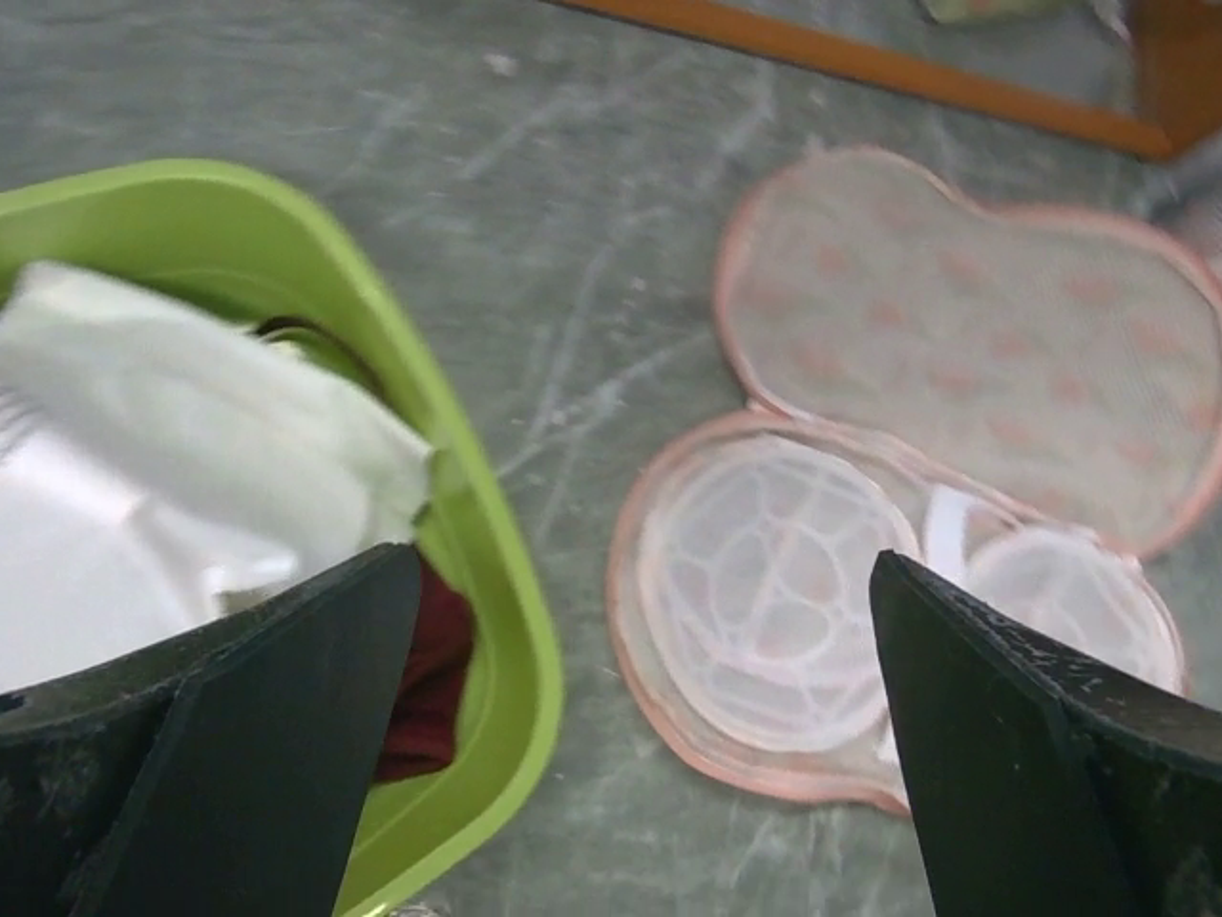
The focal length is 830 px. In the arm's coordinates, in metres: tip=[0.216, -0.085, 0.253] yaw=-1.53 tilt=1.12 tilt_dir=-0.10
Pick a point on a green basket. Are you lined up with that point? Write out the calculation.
Green basket: pixel (205, 230)
Where the gripper would land if lowered straight down: (533, 599)
Gap right in the picture ≈ -0.134 m
Gap up in the picture ≈ 0.141 m
Picture right, in the arm's axes = (cos(yaw), sin(yaw)) = (cos(-1.53), sin(-1.53)) = (0.041, -0.999)
Picture up, in the arm's axes = (-sin(yaw), cos(yaw)) = (0.999, 0.041)
Move = gap right × picture right + gap up × picture up = -0.134 × (0.041, -0.999) + 0.141 × (0.999, 0.041) = (0.135, 0.140) m
New position = tip + move = (0.216, -0.085) + (0.135, 0.140) = (0.351, 0.055) m
Length of the move = √(0.135² + 0.140²) = 0.194 m
Lined up (within 0.02 m)? 0.194 ≥ 0.02, so no
